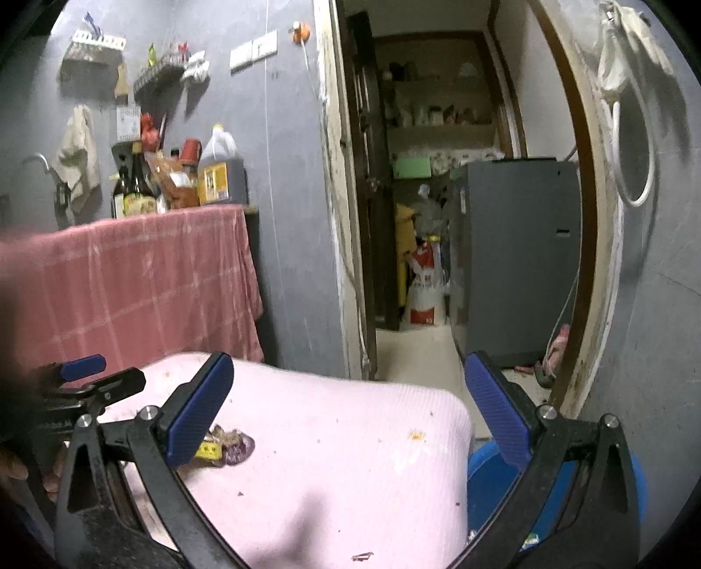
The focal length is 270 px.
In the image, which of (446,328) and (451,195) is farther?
(446,328)

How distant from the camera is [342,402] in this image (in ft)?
0.890

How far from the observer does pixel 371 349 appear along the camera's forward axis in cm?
79.5

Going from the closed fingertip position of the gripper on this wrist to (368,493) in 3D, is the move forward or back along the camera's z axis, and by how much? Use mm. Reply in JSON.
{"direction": "forward", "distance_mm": 20}

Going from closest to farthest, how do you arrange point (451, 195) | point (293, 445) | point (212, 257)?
point (293, 445)
point (212, 257)
point (451, 195)

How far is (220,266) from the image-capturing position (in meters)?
0.542

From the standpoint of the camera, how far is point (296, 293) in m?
0.714

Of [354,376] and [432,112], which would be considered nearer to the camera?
[354,376]

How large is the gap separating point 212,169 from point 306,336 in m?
0.528

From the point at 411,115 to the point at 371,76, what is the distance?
0.509 m

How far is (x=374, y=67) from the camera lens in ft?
3.882

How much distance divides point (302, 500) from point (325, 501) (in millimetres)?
18

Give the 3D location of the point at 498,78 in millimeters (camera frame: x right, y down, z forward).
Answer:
(1050, -1368, 1226)

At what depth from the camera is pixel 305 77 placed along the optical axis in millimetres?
552

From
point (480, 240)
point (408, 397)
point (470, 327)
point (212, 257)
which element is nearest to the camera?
point (408, 397)

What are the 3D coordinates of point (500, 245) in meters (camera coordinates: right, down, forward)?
(0.554, -0.116, 0.845)

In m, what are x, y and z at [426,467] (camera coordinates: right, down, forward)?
(0.064, 0.150, 0.167)

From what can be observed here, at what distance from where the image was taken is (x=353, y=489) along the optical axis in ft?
0.508

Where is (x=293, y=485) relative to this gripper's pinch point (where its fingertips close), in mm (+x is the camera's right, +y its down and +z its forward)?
(-42, 128, 34)

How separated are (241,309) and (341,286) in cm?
25.5

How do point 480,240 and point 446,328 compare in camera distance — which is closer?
point 480,240

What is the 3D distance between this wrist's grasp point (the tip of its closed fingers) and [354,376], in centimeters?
66.4

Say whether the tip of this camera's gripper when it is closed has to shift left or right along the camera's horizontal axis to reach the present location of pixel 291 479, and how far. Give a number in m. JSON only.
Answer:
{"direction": "left", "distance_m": 0.045}

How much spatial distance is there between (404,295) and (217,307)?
4.023 feet

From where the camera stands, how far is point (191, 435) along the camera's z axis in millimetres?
65

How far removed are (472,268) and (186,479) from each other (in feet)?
3.210

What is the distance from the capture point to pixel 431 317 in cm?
151.3
